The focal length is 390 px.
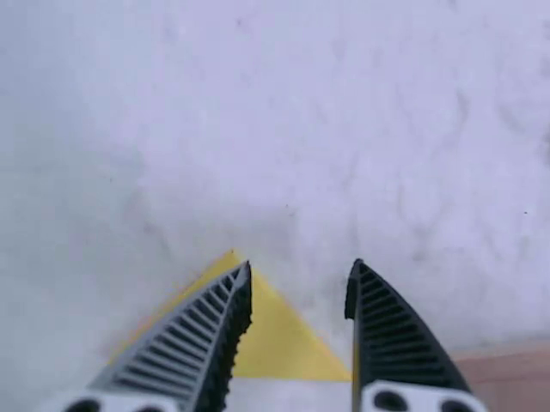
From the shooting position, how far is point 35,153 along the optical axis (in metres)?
0.153

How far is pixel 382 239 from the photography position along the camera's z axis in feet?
0.499

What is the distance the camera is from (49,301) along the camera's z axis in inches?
6.10

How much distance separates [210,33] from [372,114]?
7.0cm

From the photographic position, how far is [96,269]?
15.4 cm

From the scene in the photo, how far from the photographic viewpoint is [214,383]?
8.6 centimetres

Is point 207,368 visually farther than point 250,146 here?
No

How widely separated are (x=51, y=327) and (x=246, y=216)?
90mm

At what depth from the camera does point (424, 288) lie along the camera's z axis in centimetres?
15.3

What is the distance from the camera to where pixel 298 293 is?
0.152 m

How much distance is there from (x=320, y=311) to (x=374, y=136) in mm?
72

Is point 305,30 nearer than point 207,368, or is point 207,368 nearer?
point 207,368

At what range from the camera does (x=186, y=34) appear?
0.495 feet

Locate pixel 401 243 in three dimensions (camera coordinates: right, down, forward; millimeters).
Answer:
(50, 14, 152)

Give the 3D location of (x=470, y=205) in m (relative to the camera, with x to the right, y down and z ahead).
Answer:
(0.076, 0.000, 0.151)

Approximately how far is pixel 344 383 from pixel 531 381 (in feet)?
0.243
